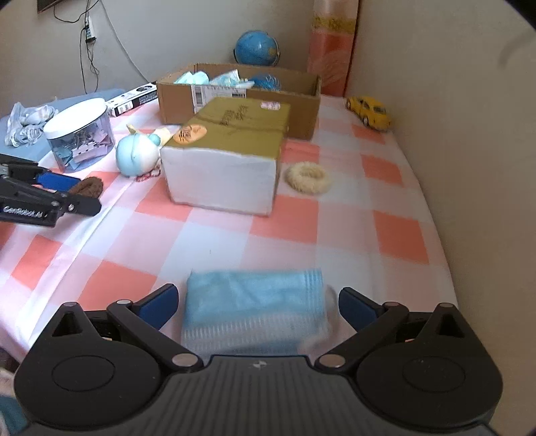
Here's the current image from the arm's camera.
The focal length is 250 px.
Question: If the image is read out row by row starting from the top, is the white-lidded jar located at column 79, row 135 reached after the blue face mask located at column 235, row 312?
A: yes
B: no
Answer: B

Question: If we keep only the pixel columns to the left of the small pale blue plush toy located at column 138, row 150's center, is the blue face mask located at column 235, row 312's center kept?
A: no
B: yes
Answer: A

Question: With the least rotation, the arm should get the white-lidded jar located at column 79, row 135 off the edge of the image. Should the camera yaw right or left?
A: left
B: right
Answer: B

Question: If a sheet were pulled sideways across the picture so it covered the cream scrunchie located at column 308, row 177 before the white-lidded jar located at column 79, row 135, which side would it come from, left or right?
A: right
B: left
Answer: A

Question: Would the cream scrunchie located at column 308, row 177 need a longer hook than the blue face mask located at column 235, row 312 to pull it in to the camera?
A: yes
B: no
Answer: A

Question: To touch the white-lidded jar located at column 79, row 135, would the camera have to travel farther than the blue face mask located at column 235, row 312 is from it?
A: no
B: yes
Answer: B

